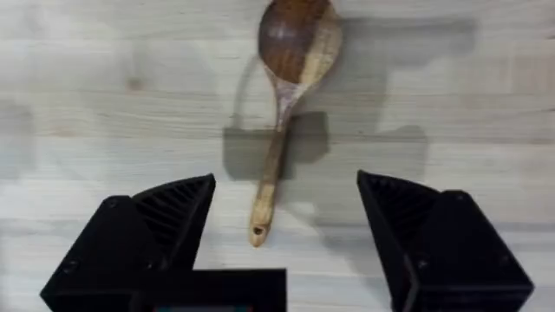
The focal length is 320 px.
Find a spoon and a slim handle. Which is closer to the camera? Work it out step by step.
Spoon: pixel (299, 30), depth ~ 26.0 cm
Slim handle: pixel (263, 207), depth ~ 30.9 cm
Comparison: 26.0 < 30.9
Closer: spoon
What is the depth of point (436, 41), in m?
0.272
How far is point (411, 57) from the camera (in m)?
0.277
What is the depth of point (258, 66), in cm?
28.6
